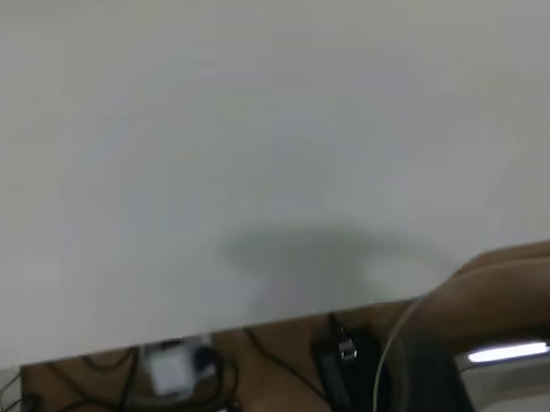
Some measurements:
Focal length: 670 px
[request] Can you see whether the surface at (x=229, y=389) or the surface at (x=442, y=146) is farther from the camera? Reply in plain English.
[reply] The surface at (x=229, y=389) is the more distant one.
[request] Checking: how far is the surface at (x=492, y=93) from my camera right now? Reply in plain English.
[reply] It's about 482mm away.
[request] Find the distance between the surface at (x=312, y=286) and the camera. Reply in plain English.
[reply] Somewhere near 492mm.
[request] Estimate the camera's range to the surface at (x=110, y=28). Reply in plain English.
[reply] Approximately 509mm.
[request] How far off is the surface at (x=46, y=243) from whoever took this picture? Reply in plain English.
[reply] Close to 512mm.
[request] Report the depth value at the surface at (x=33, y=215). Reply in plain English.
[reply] 514mm from the camera.
